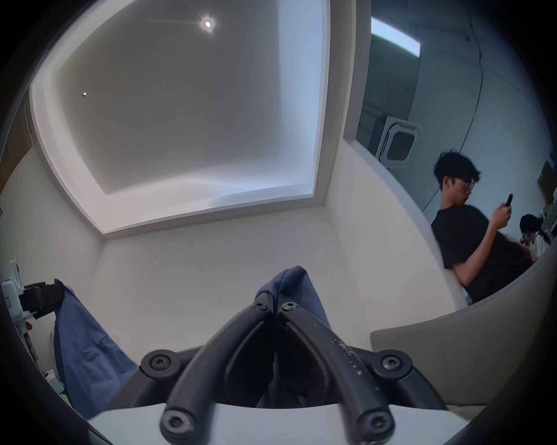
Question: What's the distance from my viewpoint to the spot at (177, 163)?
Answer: Approximately 137 cm.

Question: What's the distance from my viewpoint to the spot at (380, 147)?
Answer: Approximately 240 cm.

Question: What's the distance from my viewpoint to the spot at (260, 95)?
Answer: Approximately 106 cm.

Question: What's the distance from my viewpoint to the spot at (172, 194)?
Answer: Approximately 162 cm.

